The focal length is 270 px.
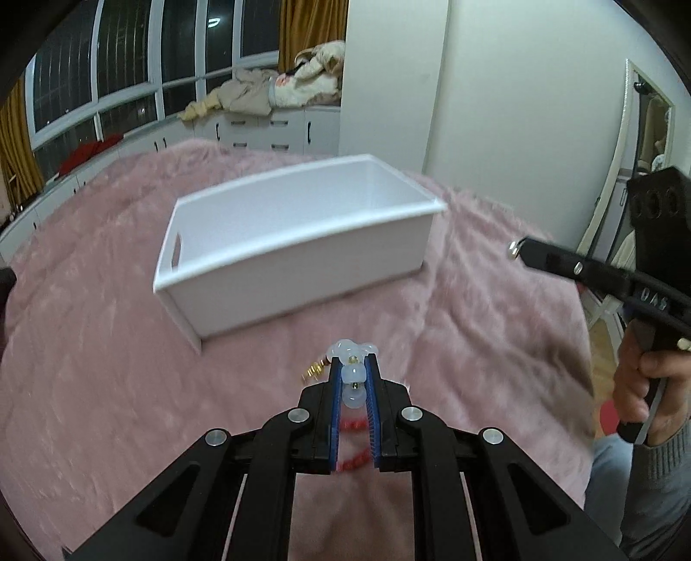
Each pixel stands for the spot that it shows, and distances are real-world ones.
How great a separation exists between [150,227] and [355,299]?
0.403 meters

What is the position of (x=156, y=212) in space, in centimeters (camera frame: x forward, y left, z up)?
(40.6, 37.9, 17.0)

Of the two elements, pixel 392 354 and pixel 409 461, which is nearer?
pixel 409 461

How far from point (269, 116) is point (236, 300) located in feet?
5.324

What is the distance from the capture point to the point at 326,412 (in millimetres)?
83

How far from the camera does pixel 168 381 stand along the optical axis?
0.209m

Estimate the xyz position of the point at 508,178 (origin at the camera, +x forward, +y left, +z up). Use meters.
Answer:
(0.937, -0.710, 0.533)

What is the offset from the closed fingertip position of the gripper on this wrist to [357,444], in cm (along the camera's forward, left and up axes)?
(5.7, -0.7, -8.1)

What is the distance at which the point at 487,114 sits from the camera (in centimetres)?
78.1

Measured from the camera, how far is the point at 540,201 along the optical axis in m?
0.929

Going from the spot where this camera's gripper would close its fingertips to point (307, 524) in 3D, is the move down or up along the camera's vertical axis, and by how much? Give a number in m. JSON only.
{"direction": "down", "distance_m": 0.131}

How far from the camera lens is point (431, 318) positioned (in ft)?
0.916

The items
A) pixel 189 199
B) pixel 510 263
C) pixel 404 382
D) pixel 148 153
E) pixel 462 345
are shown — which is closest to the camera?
pixel 404 382

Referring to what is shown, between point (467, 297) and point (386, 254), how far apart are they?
11.1 cm

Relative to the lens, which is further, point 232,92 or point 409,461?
point 232,92

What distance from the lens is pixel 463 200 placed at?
0.471 meters

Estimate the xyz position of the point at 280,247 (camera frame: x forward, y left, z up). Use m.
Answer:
(0.208, 0.055, 0.041)

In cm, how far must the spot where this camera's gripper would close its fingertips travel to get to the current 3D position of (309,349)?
12.4

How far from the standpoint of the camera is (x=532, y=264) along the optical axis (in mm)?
136

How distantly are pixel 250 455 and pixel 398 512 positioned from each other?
153 millimetres

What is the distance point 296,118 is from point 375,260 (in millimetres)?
1479

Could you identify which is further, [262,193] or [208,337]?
[262,193]

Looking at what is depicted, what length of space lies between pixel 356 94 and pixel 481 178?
652 mm

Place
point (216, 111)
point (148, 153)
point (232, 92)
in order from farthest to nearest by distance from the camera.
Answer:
point (216, 111)
point (232, 92)
point (148, 153)

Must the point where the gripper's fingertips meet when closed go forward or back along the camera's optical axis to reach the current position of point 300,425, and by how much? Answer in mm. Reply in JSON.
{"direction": "back", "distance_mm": 57}

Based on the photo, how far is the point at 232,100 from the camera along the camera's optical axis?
1.236m

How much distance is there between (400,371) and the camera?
235 mm
